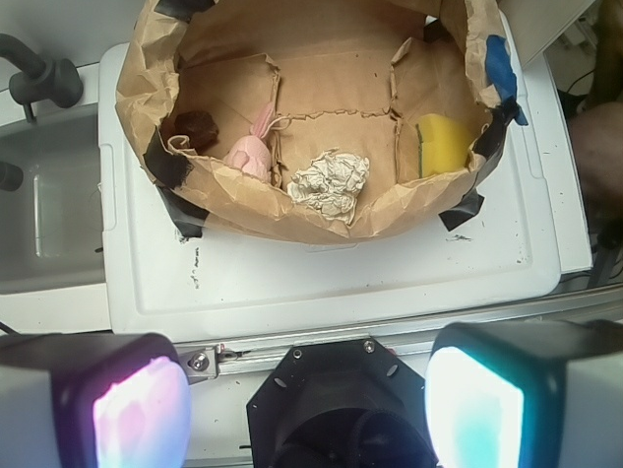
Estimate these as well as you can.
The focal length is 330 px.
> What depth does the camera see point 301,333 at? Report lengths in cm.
28.3
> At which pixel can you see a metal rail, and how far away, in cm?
392,339, 28.2 cm
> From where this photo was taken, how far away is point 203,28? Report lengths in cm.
26.5
